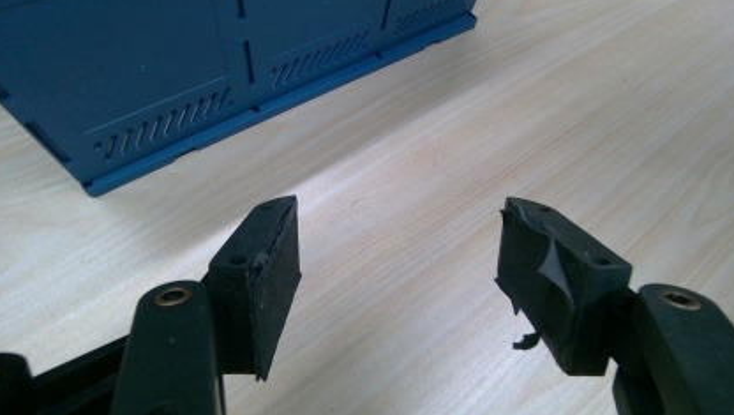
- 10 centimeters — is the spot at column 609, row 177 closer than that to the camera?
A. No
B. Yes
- A. No
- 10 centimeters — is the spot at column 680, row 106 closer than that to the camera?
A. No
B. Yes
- A. No
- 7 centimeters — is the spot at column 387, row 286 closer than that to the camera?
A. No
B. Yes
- A. No
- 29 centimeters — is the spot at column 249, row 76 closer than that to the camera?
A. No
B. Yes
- B. Yes
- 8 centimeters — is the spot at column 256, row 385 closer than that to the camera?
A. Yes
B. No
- B. No
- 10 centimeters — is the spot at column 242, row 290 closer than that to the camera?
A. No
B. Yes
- B. Yes
